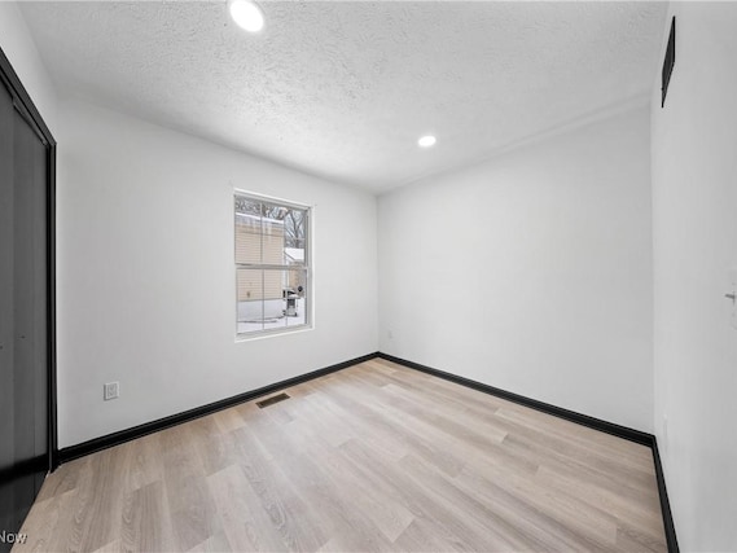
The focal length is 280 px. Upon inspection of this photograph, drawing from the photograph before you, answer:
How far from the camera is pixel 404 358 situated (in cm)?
377

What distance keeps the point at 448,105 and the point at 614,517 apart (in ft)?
8.64

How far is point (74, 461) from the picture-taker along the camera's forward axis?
6.17 feet

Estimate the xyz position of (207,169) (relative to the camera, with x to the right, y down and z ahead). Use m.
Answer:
(-1.45, -0.97, 2.57)

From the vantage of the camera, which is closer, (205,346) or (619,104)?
(619,104)

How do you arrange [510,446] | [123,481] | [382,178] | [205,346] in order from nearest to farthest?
[123,481] → [510,446] → [205,346] → [382,178]

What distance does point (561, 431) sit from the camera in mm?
2191

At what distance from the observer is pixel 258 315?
3.05 m

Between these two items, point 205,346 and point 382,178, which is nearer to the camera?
point 205,346

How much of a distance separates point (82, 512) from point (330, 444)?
1.35 m

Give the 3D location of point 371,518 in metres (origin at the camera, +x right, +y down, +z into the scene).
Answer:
(0.01, 1.24, 1.45)

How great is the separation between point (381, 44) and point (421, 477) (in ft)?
8.18

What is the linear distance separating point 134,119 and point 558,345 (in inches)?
153

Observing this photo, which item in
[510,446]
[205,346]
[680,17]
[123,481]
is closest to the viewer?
[680,17]

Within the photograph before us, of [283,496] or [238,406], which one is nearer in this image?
[283,496]

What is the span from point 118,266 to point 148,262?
181 millimetres

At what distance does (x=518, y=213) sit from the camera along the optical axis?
8.68 ft

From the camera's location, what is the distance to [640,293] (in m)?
2.03

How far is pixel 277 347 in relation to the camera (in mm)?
3069

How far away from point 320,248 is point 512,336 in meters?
2.31

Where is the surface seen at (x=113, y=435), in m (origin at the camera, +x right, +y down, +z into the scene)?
(-1.85, 1.15, 2.06)

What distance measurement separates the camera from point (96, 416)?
2.01 m

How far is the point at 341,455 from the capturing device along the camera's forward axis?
1.95 m
